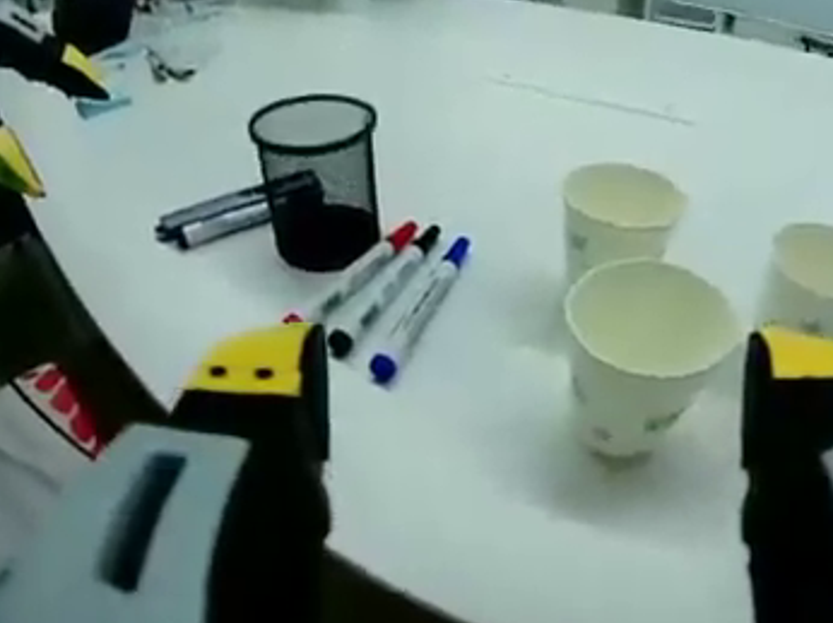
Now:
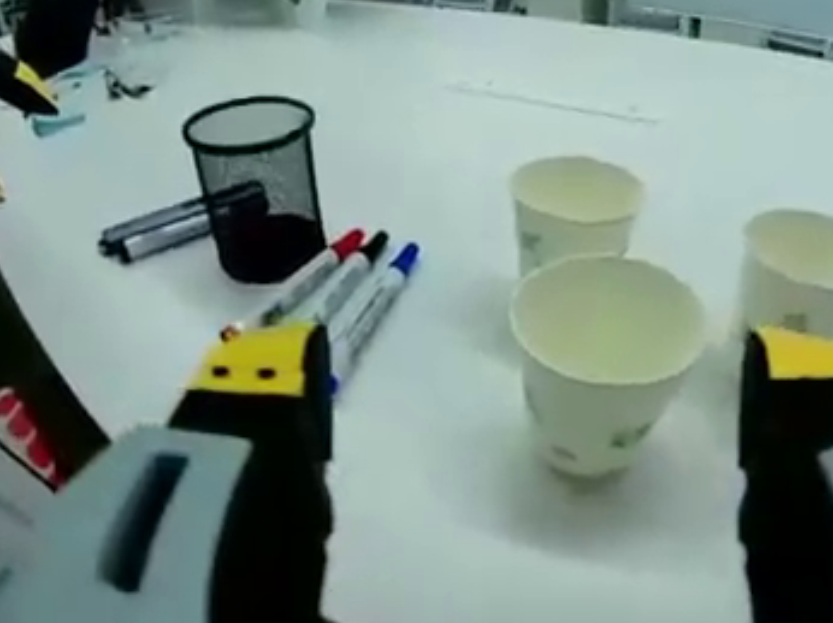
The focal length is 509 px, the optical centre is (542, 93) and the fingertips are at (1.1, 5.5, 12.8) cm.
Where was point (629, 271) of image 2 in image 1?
[670, 277]
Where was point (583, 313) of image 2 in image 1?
[629, 312]
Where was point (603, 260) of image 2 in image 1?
[646, 265]
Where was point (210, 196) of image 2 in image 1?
[268, 185]
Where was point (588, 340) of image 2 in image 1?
[632, 335]
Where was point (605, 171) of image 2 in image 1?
[648, 180]
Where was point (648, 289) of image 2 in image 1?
[686, 294]
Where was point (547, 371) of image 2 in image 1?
[596, 362]
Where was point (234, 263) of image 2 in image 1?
[292, 251]
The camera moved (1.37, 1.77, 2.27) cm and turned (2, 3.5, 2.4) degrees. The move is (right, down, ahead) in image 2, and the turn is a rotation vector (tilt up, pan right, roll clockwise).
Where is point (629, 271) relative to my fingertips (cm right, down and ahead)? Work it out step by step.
Match in image 1: (670, 277)
Lens distortion: too large to triangulate
Depth ≈ 20.1 cm
Right of the camera ≈ 3.6 cm
Down from the camera ≈ 7.5 cm
Offset = (right, down, depth) - fingertips = (3.6, 7.5, 20.1) - (1.1, 5.5, 12.8) = (2.5, 2.0, 7.3) cm
Between the fingers? no
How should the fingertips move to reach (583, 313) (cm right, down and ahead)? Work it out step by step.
Match in image 1: (629, 312)
Lens distortion: too large to triangulate
Depth ≈ 20.2 cm
Right of the camera ≈ 1.8 cm
Down from the camera ≈ 9.4 cm
Offset = (right, down, depth) - fingertips = (1.8, 9.4, 20.2) - (1.1, 5.5, 12.8) = (0.7, 3.9, 7.4) cm
Between the fingers? no
